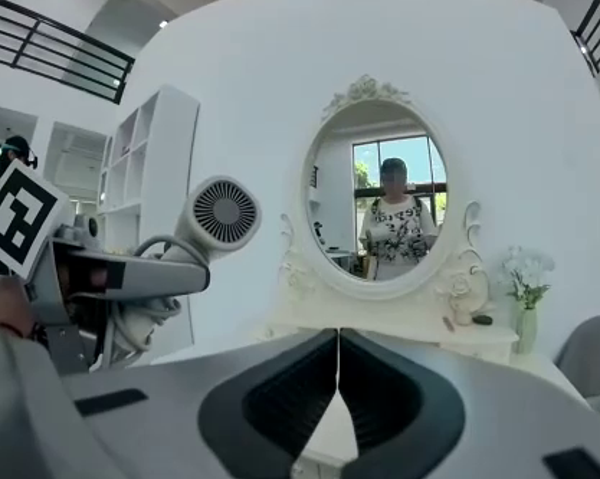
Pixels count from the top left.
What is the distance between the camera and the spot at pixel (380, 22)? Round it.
56 centimeters
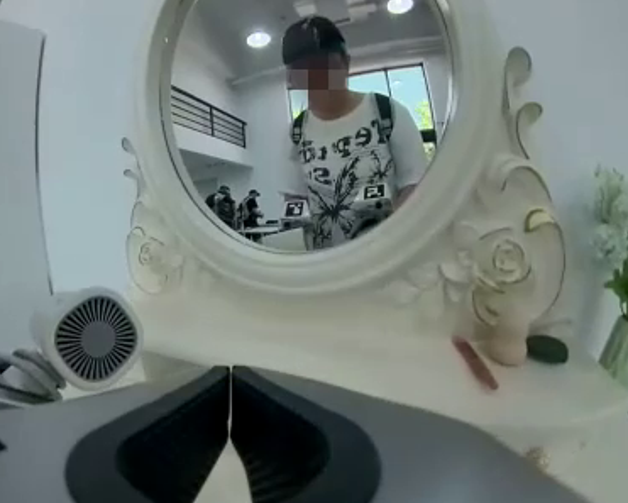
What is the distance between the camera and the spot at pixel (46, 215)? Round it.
54 centimeters
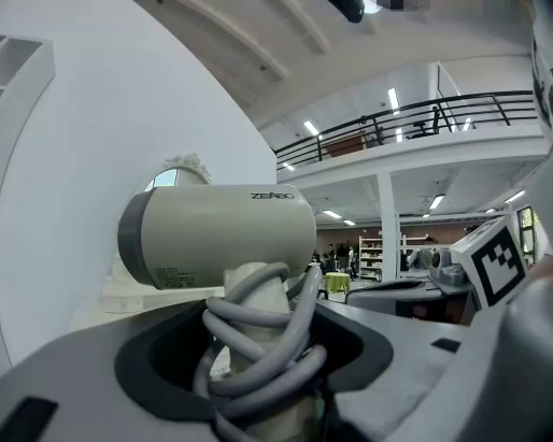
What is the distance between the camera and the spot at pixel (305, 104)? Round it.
406 centimeters
